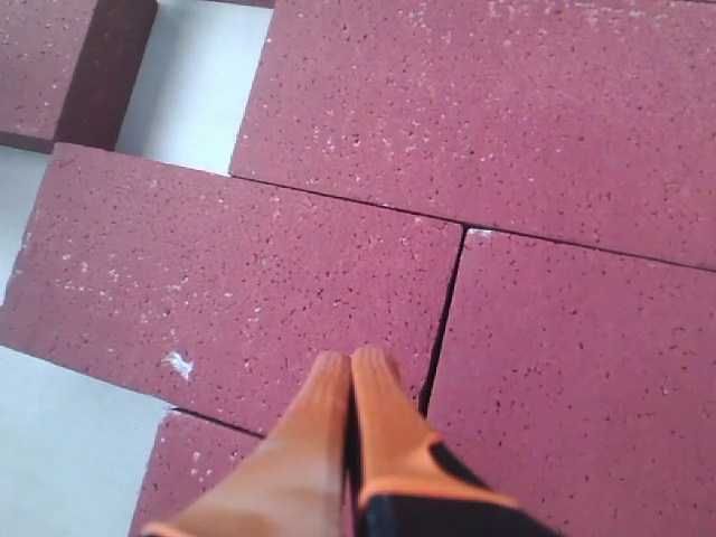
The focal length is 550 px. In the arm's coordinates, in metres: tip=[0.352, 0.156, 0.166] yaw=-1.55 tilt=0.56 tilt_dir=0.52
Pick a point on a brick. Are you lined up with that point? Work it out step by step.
Brick: pixel (573, 394)
Where the gripper would land: (435, 352)
Offset right in the image ≈ 0.057 m
Offset up in the image ≈ -0.014 m
Image right, in the arm's axes = (cos(yaw), sin(yaw)) = (cos(-1.55), sin(-1.55)) = (0.021, -1.000)
Image up, in the arm's axes = (-sin(yaw), cos(yaw)) = (1.000, 0.021)
Move = offset right * image right + offset up * image up = 0.057 * (0.021, -1.000) + (-0.014) * (1.000, 0.021) = (-0.013, -0.057) m
New position = tip + move = (0.352, 0.156) + (-0.013, -0.057) = (0.339, 0.099) m
Distance to move = sqrt((-0.013)^2 + (-0.057)^2) = 0.058 m
Lined up (within 0.02 m)? 0.058 >= 0.02, so no
